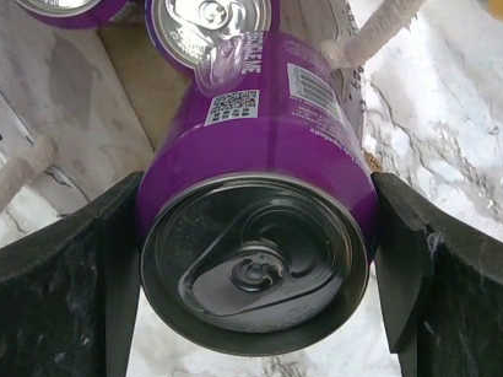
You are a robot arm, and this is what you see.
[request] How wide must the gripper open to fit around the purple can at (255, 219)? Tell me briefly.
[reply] About 5.9 cm.
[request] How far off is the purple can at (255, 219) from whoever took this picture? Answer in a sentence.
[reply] It's about 11.1 cm away.
